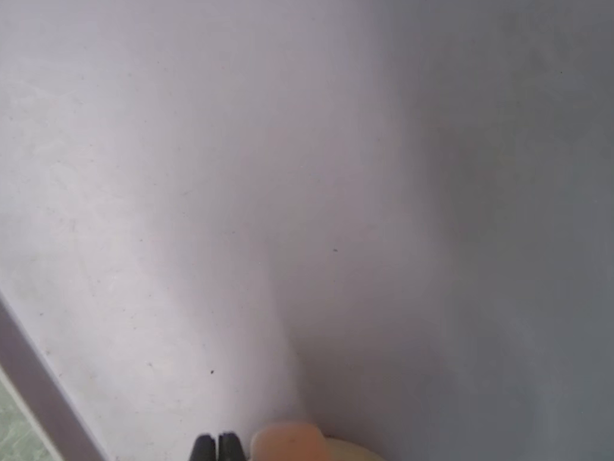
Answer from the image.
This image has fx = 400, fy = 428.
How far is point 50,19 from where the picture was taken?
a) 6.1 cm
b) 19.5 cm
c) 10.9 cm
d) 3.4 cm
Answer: c
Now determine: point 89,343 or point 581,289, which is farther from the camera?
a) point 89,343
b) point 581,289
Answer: b
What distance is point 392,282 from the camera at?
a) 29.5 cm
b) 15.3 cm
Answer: b
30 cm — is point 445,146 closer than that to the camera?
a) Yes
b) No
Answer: a
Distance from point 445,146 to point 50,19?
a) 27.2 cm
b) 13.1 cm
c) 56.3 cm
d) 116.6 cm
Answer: b
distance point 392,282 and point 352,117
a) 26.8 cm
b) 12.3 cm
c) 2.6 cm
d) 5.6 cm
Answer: d
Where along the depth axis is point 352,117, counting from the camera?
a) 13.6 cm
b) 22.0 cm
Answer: a
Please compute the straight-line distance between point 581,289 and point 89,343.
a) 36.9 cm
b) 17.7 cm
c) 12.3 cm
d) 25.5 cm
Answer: b
